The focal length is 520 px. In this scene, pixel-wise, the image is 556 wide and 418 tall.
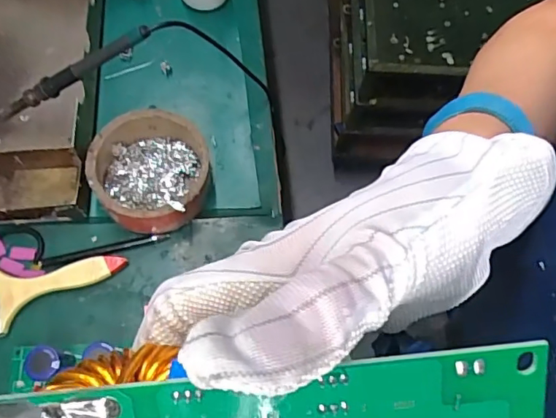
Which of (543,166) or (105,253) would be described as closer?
(543,166)

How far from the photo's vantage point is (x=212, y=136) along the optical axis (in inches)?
23.82

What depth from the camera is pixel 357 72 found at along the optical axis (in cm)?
120.8

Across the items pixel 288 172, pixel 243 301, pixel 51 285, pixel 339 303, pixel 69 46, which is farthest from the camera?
pixel 288 172

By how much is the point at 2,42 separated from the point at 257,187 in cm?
36.2

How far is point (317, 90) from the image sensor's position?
154.6 centimetres

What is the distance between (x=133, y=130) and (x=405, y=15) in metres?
0.755

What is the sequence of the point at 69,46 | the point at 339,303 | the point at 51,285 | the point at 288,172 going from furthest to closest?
1. the point at 288,172
2. the point at 69,46
3. the point at 51,285
4. the point at 339,303

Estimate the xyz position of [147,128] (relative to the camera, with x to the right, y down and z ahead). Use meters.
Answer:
(-0.146, -0.089, 0.576)

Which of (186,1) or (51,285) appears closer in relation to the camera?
(51,285)

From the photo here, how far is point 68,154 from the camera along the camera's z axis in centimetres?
52.8

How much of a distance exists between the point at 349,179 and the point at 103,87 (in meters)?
0.934

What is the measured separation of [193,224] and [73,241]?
5.12 inches

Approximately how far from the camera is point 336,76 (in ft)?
4.889

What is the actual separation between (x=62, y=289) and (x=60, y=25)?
333mm

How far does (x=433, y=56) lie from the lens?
3.547 feet

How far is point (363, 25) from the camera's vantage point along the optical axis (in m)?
1.253

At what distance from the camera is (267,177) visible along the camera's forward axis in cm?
59.4

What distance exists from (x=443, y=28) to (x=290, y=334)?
1130mm

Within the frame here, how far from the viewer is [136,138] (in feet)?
1.924

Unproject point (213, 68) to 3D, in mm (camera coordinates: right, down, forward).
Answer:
(-81, -176, 647)

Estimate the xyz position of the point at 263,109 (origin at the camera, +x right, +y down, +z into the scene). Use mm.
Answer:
(-18, -120, 625)

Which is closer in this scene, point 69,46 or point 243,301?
point 243,301
